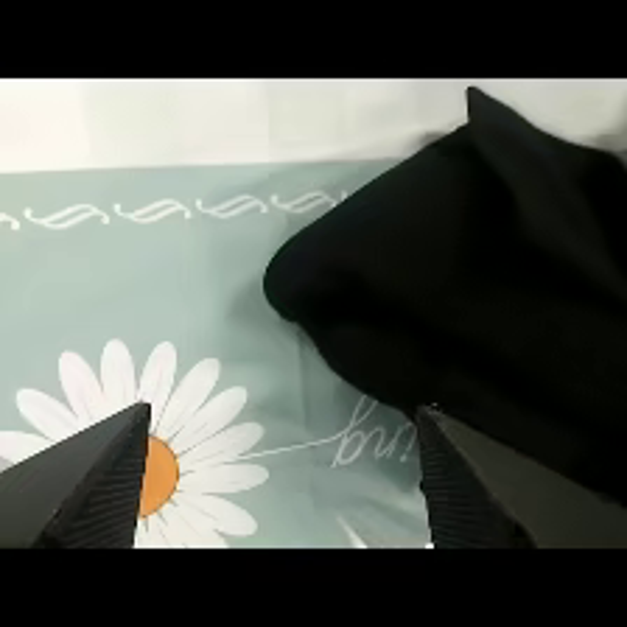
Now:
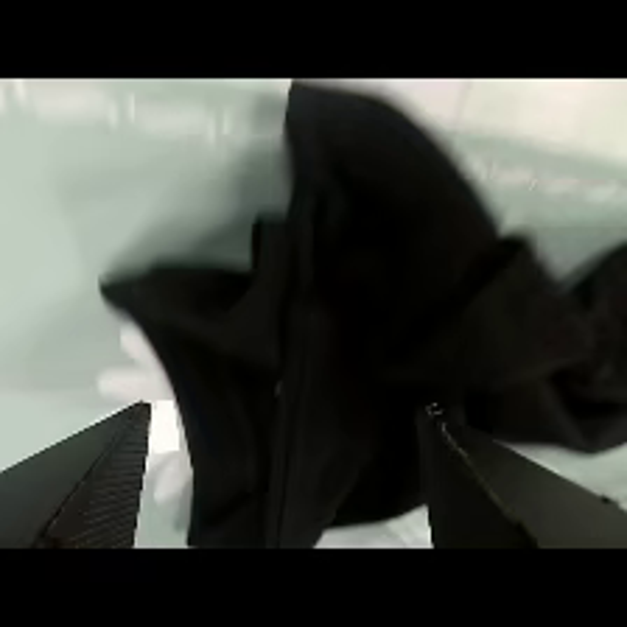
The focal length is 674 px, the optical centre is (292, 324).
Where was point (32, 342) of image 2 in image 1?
out of view
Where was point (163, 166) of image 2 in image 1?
out of view
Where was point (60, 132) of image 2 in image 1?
out of view
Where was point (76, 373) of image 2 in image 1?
out of view
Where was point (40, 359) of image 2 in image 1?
out of view
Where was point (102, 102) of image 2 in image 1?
out of view
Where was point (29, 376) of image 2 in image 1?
out of view
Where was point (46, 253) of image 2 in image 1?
out of view
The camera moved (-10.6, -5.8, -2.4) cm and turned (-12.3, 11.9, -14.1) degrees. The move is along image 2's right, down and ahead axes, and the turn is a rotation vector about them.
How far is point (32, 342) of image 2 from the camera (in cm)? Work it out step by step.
In image 1: out of view, so can't triangulate
Estimated depth ≈ 24.2 cm
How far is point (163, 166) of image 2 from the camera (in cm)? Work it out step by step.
In image 1: out of view, so can't triangulate
Estimated depth ≈ 24.5 cm
